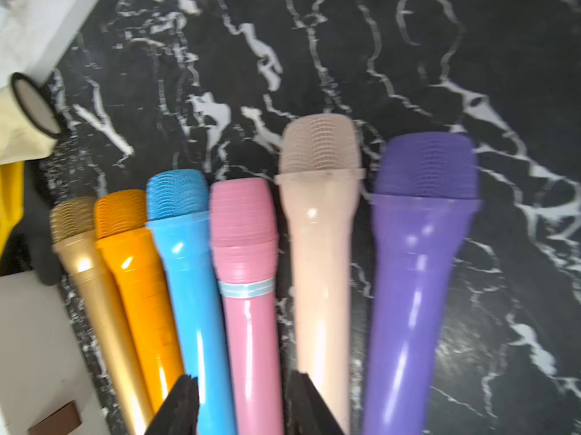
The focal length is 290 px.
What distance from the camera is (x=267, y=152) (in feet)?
0.68

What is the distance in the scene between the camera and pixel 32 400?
0.21 metres

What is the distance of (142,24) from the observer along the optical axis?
0.735 feet

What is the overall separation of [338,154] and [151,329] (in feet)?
0.57

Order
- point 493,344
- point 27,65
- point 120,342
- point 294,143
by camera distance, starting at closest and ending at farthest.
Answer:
point 294,143 → point 493,344 → point 120,342 → point 27,65

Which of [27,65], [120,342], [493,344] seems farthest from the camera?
[27,65]

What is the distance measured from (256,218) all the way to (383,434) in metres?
0.14

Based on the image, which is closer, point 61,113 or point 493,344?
point 493,344

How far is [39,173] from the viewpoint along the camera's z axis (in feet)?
0.84

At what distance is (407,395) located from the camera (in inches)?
6.75

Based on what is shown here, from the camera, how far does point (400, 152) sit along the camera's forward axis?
0.15m

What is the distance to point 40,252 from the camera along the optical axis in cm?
25.4

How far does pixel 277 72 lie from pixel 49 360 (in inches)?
12.16

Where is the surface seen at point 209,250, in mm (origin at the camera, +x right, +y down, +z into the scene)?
(-56, 21, 190)

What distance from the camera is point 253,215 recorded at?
6.84 inches

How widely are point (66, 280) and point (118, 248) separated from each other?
0.14m

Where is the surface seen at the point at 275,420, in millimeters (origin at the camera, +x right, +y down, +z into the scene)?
(-11, 127, 191)

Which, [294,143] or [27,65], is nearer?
[294,143]

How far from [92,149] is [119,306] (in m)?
0.14

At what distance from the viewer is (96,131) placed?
242 mm

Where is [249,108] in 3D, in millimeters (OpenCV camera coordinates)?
(-32, -73, 208)

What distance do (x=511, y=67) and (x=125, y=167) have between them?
0.27 metres
